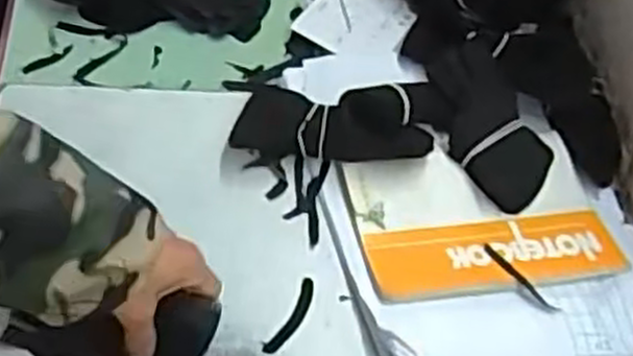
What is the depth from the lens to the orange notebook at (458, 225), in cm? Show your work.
Edge pixels: (357, 241), (594, 203)
Physical size across the line of sight ≈ 19.4 cm
Size in pixels = √((594 - 357)² + (241 - 203)²) = 240 px
Focal length ≈ 810 px
Depth = focal length · physical size / size in pixels = 810 · 19.4 / 240 = 65.5 cm
